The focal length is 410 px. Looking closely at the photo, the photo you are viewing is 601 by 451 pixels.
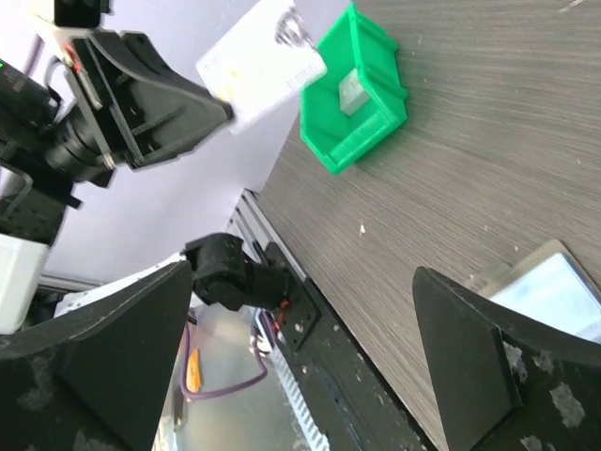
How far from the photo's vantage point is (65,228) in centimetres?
76.0

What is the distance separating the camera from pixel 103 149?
0.305 metres

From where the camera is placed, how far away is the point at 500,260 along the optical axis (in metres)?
0.330

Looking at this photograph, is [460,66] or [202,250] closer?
[460,66]

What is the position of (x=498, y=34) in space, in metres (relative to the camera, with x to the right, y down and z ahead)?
(0.195, -0.189, 0.396)

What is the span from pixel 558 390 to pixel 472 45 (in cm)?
43.9

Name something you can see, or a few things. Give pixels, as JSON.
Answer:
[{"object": "green tray", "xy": [353, 89]}]

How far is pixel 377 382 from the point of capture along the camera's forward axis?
40.6cm

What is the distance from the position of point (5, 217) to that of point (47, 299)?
208 millimetres

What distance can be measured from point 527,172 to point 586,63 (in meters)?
0.094

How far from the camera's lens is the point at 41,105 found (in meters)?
0.338

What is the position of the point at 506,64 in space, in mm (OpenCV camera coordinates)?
(195, -152, 379)

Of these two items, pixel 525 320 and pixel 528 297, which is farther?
pixel 528 297

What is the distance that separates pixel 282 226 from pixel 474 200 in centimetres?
35.6

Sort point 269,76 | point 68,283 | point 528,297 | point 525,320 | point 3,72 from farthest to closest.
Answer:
point 68,283 → point 3,72 → point 528,297 → point 269,76 → point 525,320

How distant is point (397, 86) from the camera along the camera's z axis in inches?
18.84

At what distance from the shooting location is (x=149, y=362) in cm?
11.3

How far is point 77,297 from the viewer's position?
1.746 ft
